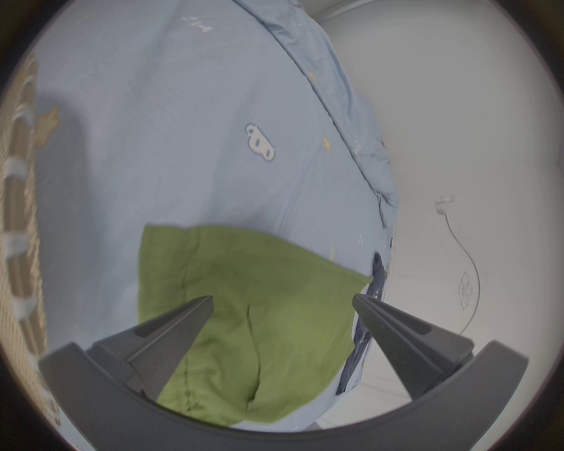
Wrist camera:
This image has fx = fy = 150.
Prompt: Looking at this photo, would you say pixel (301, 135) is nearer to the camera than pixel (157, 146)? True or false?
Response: False

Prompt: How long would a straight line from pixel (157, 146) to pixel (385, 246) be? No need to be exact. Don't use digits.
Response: One hundred eight centimetres

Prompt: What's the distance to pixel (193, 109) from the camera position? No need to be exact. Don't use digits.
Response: Eleven centimetres

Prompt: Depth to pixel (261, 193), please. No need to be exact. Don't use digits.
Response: Eighteen centimetres

